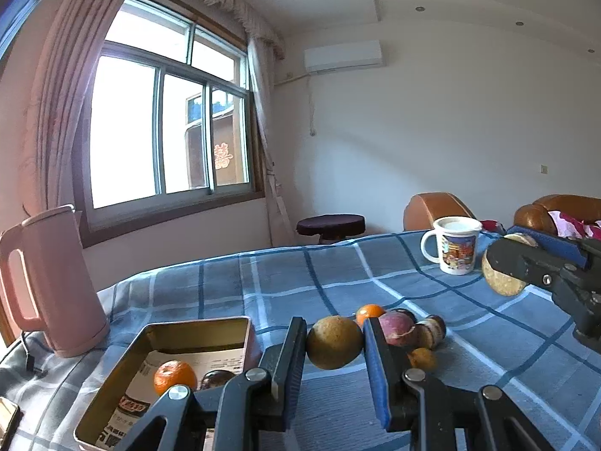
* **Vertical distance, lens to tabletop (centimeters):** 18.7
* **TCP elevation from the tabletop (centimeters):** 11.5
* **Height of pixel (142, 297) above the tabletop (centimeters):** 2.3
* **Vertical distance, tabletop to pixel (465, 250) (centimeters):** 5.0
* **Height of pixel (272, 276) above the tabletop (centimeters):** 2.3
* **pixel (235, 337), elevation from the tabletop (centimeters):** 1.5
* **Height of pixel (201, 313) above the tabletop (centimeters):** 0.0
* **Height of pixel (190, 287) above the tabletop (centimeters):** 2.7
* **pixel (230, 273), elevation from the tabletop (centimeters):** 3.4
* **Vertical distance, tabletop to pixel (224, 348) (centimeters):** 0.0
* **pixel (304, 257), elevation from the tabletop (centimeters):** 4.0
